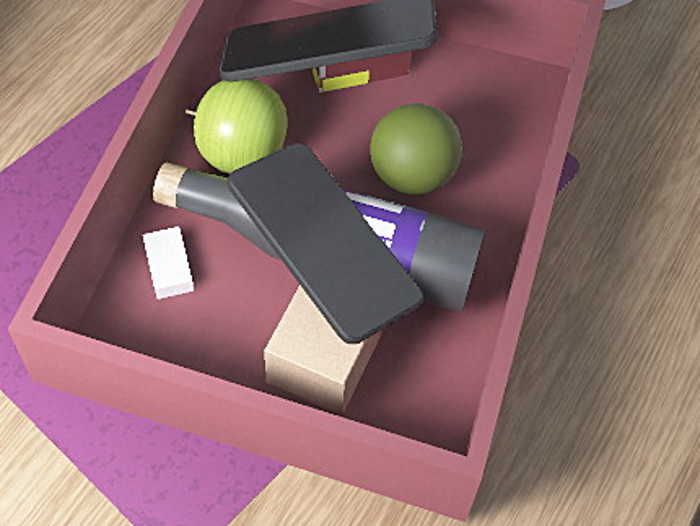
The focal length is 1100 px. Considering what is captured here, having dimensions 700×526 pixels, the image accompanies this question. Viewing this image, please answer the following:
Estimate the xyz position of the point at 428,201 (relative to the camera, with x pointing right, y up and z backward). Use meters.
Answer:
(0.059, 0.046, -0.820)

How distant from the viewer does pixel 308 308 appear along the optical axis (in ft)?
2.339

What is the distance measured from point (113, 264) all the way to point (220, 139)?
11.9 cm

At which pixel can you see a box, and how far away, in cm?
(315, 357), 69.5 cm

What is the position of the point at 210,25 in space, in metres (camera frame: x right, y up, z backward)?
(-0.110, 0.187, -0.855)

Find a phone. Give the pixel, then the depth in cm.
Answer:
[326,243], 71.6 cm

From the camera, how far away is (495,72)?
2.911ft

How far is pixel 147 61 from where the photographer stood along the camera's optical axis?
34.99 inches

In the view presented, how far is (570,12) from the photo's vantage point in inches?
33.14

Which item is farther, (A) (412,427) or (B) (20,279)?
(B) (20,279)

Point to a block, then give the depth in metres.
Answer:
(168, 263), 0.768 metres

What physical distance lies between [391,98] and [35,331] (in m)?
0.348

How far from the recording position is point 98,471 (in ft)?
2.313

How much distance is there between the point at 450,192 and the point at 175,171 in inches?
8.12

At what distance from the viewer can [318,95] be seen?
2.852 ft

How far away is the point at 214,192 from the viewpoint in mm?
763

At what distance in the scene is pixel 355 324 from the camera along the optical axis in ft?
2.271

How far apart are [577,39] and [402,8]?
0.152 meters
